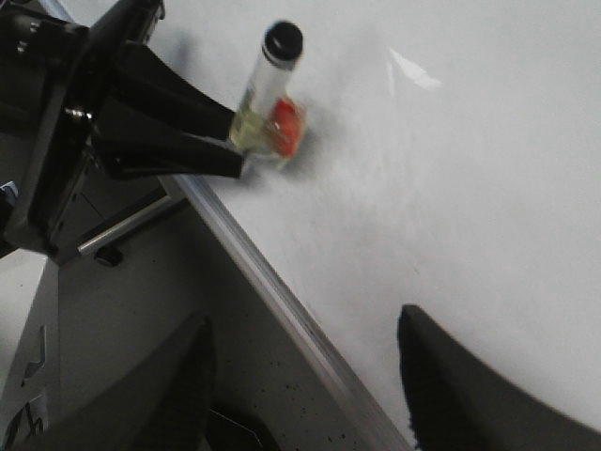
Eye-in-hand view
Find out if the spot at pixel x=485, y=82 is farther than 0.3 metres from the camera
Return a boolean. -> False
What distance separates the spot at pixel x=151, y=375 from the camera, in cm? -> It's 8.3 centimetres away.
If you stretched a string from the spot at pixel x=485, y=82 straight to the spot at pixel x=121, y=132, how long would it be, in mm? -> Somewhere around 165 millimetres.
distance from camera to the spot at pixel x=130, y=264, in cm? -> Roughly 126.3 centimetres.
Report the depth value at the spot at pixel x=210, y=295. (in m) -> It's roughly 1.185 metres from the lens.
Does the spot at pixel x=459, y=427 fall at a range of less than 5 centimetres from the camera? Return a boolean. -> False
